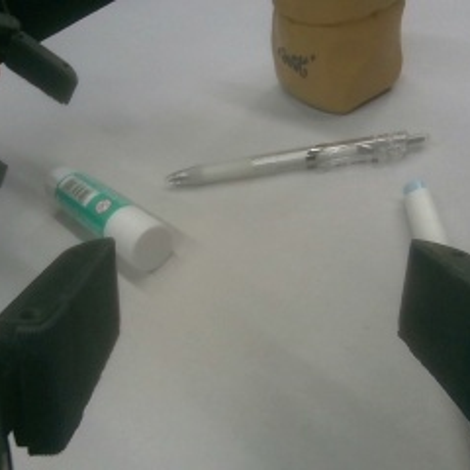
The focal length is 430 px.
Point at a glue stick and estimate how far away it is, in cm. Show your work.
Position in the image: (91, 200)
Edge pixels: (96, 233), (122, 196)
Apparent size = sqrt((122 - 96)**2 + (233 - 196)**2) = 45 px
True size ~ 2.3 cm
Depth = focal length * true size / apparent size = 430 * 2.3 / 45 = 22.0 cm
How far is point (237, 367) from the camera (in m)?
0.173
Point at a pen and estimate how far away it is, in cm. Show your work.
Position in the image: (384, 147)
Edge pixels: (168, 175), (417, 143)
Apparent size = sqrt((417 - 168)**2 + (175 - 143)**2) = 251 px
True size ~ 14.3 cm
Depth = focal length * true size / apparent size = 430 * 14.3 / 251 = 24.5 cm
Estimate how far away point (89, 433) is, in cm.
16.7
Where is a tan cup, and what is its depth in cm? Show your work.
Position in the image: (337, 53)
Edge pixels: (275, 56), (400, 56)
Apparent size = 400 - 275 = 125 px
True size ~ 7.7 cm
Depth = focal length * true size / apparent size = 430 * 7.7 / 125 = 26.5 cm
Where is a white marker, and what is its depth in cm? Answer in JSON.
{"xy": [422, 212], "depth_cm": 19.1}
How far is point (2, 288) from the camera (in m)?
0.234
